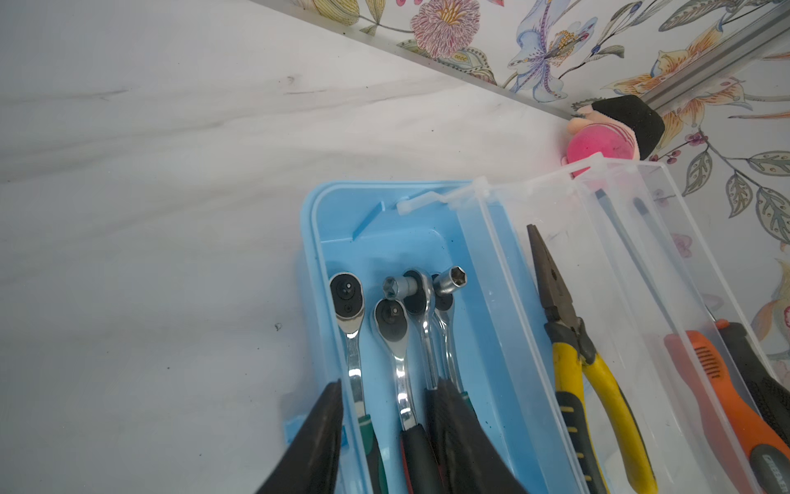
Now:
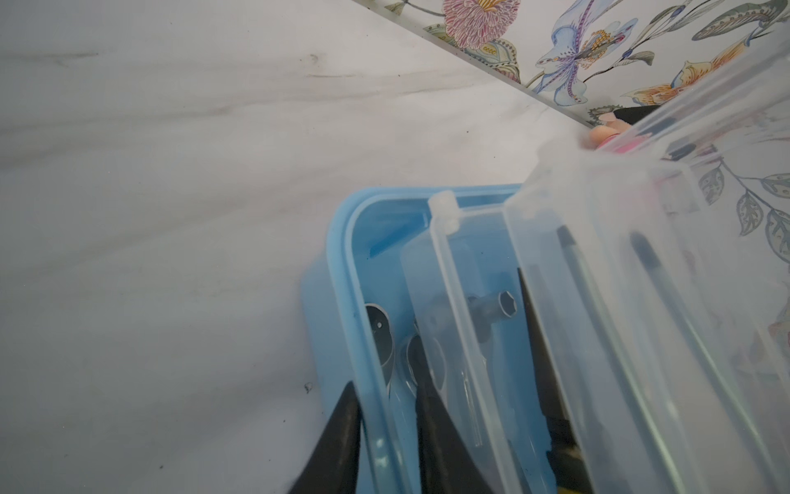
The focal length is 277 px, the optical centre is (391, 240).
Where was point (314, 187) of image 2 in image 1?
[287, 179]
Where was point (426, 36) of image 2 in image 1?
[398, 51]
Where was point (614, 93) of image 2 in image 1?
[593, 87]
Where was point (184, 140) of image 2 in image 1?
[187, 147]
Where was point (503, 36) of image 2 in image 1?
[470, 44]
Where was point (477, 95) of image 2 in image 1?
[444, 99]
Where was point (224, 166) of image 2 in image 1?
[217, 165]
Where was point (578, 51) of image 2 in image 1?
[546, 51]
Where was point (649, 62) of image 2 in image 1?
[621, 55]
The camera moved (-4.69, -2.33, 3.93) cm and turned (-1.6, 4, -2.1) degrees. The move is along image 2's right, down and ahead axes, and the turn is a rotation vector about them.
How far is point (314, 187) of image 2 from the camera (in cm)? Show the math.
In image 1: (287, 179)
Lens distortion: small
Corrected for the turn = (287, 179) rotated by (1.6, -4, 2.1) degrees = (266, 165)
Parallax in x = 266 - 314 = -48 px
Pixels from centre = 266 - 391 = -125 px
Depth = (focal length * move right - pixels from centre * move ahead) / parallax = (277 * (-4.69) - (-125) * 3.93) / (-48) = (-1299.13 - (-491.25)) / (-48) = -807.88 / (-48) = 16.8 cm
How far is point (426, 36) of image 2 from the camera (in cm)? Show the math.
In image 1: (398, 51)
Lens distortion: small, but non-square pixels can throw off triangulation
Estimated depth ≈ 31.9 cm
